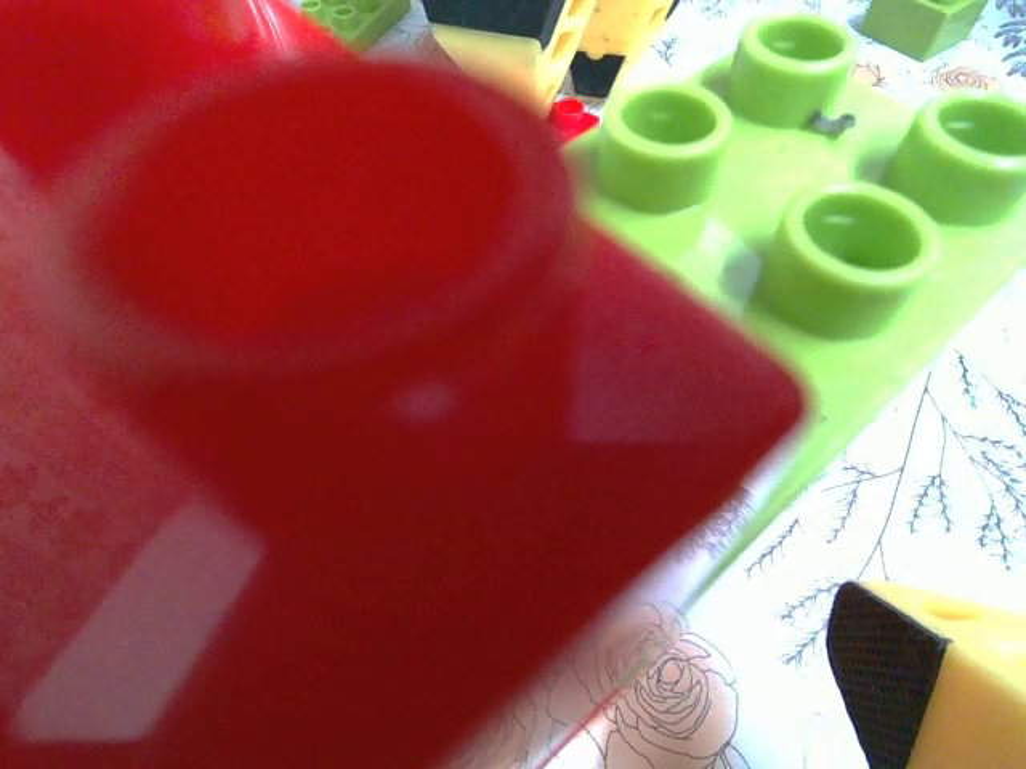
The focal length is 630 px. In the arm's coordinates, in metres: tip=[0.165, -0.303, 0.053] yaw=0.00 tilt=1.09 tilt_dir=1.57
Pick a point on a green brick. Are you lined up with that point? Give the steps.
Green brick: at (917, 28)
Going straight down, the gripper lands at: (533, 671)
Error right in the image: about 0.159 m
Error up in the image: about 0.231 m
Image right, in the arm's axes = (cos(yaw), sin(yaw)) = (cos(0.00), sin(0.00)) = (1.000, 0.000)
Image up, in the arm's axes = (-sin(yaw), cos(yaw)) = (0.000, 1.000)
Move = error right * image right + error up * image up = 0.159 * (1.000, 0.000) + 0.231 * (0.000, 1.000) = (0.159, 0.231) m
New position = tip + move = (0.165, -0.303) + (0.159, 0.231) = (0.324, -0.072) m
Distance to move = sqrt(0.159^2 + 0.231^2) = 0.280 m
Lined up (within 0.02 m)? 0.280 >= 0.02, so no
